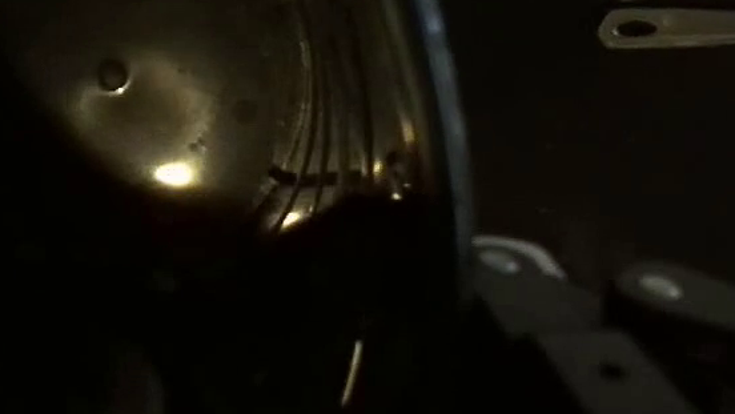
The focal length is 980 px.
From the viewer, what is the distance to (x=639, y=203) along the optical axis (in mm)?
498

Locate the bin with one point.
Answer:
(141, 60)

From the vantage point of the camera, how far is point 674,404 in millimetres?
102

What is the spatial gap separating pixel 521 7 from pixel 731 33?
91mm

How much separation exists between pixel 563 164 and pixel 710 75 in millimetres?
74

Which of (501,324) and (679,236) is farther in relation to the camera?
(679,236)

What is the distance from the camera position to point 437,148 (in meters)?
0.115

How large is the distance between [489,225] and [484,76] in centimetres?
8.3

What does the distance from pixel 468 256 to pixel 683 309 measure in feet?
0.086

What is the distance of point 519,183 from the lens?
0.488m

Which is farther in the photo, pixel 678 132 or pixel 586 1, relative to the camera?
pixel 678 132

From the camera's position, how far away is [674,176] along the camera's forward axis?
1.610 feet

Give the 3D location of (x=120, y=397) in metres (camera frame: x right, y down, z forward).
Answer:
(-0.026, 0.020, 0.101)

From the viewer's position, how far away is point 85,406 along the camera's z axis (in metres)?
0.099

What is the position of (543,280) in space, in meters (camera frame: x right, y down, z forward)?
(0.022, 0.009, 0.134)

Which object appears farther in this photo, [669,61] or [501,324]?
[669,61]

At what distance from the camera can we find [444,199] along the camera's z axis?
11.7cm

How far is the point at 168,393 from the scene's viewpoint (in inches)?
4.22
